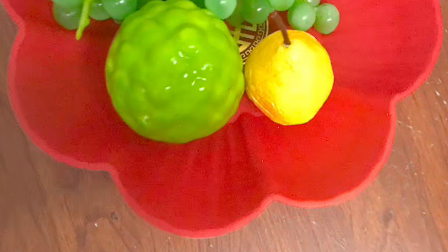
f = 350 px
Scanning the photo from the right edge inward, does the bumpy green ball show up earlier than the small yellow fruit near (289, 79)?

no

Does nudging the bumpy green ball on its right side, as the camera sees it, move it closer or farther, relative to the small yellow fruit near (289, 79)?

farther

